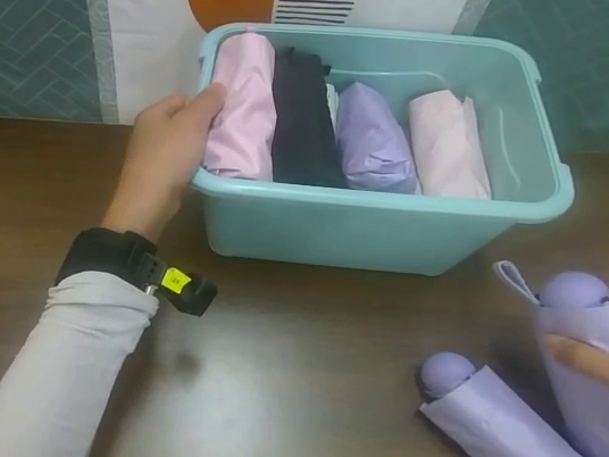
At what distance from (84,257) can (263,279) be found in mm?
230

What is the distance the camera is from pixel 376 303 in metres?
0.531

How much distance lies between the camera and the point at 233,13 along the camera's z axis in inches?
20.11

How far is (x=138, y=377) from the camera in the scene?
1.472 ft

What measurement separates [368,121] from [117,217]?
0.765 ft

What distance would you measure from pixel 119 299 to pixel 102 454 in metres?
0.188

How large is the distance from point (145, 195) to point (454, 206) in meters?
0.230

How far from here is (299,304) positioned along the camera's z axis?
519 millimetres

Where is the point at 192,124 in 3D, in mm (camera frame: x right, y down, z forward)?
(-81, -84, 384)

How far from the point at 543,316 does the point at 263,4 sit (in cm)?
37.4

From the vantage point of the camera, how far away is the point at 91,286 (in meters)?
0.306

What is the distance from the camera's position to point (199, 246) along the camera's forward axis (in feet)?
1.747

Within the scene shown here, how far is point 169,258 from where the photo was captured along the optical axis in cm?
52.2

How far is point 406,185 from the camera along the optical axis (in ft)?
1.410

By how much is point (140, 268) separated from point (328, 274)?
24.4 cm

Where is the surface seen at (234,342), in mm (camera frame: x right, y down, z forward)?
(-63, 115, 484)

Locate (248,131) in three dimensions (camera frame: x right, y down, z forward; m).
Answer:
(-0.043, -0.082, 0.412)

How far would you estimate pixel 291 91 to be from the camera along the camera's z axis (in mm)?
479
